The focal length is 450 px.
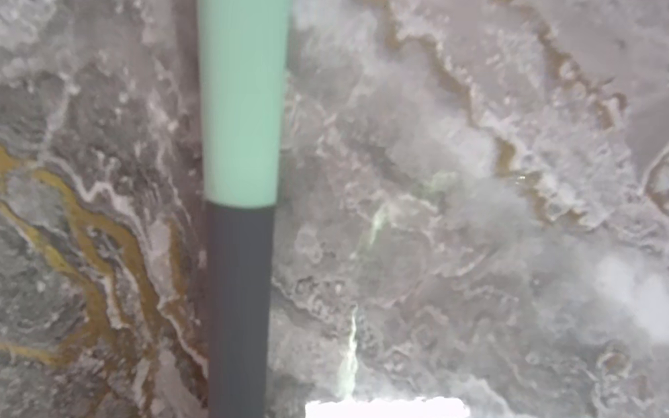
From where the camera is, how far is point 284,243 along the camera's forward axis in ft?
0.290

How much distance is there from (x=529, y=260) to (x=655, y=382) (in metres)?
0.045

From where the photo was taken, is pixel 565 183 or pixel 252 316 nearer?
pixel 252 316

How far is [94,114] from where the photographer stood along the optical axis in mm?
75

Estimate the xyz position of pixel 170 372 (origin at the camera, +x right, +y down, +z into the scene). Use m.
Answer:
(-0.032, 0.030, 0.082)

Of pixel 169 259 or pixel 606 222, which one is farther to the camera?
pixel 606 222

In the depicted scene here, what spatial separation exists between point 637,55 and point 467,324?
60 mm

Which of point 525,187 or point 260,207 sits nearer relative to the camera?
point 260,207

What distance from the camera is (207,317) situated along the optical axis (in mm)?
77

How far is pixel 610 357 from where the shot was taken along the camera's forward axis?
4.54 inches

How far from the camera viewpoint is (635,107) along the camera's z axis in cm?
11.1

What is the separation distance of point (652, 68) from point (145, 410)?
0.121 metres

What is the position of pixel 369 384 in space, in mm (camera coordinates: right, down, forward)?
(7, 35, 96)

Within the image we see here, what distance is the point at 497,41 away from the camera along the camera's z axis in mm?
100

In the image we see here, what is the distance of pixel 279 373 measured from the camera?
0.090 meters

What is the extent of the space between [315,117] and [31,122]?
2.01 inches

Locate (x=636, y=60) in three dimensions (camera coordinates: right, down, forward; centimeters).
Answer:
(5.8, -2.6, 11.0)

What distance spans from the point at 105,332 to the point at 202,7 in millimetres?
56

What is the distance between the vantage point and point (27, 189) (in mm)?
72

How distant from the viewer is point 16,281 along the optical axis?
7.2 cm

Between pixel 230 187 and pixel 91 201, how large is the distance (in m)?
0.027
